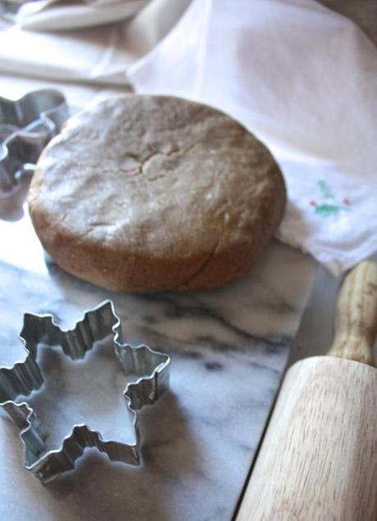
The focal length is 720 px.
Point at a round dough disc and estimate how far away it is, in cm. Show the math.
Pixel: (156, 197)
Endpoints: (30, 192), (283, 199)
Span in pixels = sqrt((283 - 30)**2 + (199 - 192)**2) = 253 px
Actual span ~ 16.0 cm
Depth = focal length * actual span / span in pixels = 720 * 16.0 / 253 = 45.5 cm
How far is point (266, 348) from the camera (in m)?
0.443
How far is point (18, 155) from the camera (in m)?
0.535
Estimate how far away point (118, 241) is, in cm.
43.4
